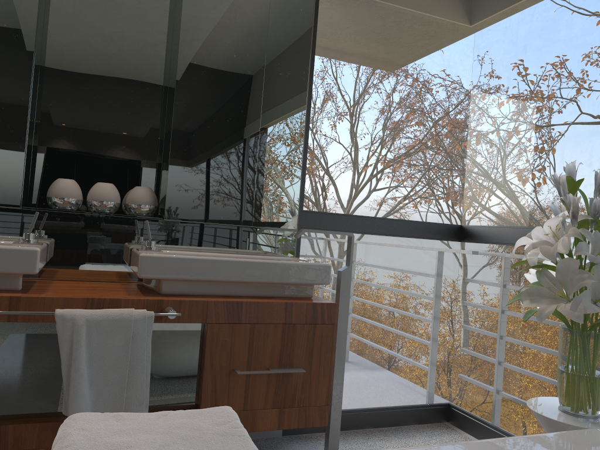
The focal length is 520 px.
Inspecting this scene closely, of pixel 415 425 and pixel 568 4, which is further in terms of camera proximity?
pixel 568 4

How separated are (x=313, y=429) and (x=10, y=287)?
153 cm

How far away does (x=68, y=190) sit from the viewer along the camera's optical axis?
2.12 metres

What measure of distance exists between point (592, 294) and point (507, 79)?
4.10 meters

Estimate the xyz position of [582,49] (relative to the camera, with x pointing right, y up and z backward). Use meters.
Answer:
(2.40, 1.45, -4.42)

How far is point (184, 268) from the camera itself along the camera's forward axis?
187 cm

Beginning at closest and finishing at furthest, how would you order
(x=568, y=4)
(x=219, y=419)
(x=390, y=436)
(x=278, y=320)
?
(x=219, y=419) < (x=278, y=320) < (x=390, y=436) < (x=568, y=4)

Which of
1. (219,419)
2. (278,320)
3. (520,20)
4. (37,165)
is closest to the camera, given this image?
(219,419)

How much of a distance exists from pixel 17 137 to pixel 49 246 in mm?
439

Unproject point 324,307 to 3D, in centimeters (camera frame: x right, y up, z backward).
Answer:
(9, -34, -202)

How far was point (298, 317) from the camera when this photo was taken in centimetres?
198

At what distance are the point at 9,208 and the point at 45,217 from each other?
13cm

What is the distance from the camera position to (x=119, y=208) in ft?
7.80

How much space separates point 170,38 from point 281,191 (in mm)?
896

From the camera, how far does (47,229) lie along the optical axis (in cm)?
207

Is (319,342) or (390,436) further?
(390,436)

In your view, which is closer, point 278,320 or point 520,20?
point 278,320

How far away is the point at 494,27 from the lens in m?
5.52

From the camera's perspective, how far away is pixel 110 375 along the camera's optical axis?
1.64 metres

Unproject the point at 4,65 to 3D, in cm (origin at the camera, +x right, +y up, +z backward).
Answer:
(-113, 59, -199)

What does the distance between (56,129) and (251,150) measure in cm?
85

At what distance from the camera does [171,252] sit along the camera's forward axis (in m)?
2.14

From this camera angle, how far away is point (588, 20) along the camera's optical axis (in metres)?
4.48
